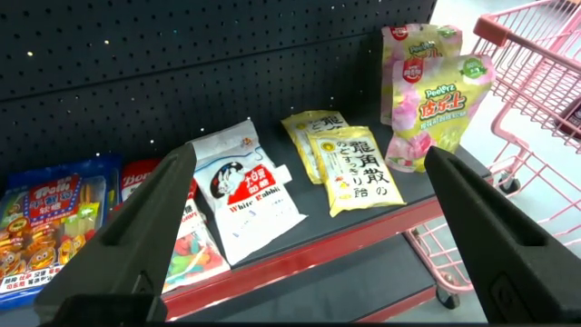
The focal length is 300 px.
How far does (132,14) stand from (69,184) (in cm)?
29.0

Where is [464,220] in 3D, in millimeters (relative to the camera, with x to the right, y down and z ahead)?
(60, 17, 102)

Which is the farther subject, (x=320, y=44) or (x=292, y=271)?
(x=320, y=44)

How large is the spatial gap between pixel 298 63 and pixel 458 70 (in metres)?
0.278

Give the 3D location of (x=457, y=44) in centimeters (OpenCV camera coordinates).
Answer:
(33.6, -25.1, 58.6)

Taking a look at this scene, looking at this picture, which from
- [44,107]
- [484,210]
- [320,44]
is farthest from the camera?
[320,44]

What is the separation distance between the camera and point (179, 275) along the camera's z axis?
414 millimetres

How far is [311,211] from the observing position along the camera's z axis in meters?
0.498

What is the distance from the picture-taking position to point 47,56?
0.423m

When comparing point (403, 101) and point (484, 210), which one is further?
point (403, 101)

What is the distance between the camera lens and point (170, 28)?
45.6 cm

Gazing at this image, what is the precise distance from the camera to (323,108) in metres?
0.672

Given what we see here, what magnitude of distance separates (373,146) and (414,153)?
77 mm

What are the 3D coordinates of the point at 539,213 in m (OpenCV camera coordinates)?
(0.999, 0.168, 1.177)

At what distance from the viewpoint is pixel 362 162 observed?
543 millimetres

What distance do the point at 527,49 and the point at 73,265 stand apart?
63.9 centimetres

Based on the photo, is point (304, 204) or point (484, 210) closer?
point (484, 210)

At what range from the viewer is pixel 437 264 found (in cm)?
89.9

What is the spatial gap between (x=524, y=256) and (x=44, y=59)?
56.5cm

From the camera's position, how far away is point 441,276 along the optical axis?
0.799m

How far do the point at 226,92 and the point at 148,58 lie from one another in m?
0.141

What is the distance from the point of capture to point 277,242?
1.501 ft

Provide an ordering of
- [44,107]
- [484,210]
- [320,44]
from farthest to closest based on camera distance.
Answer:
[320,44], [44,107], [484,210]
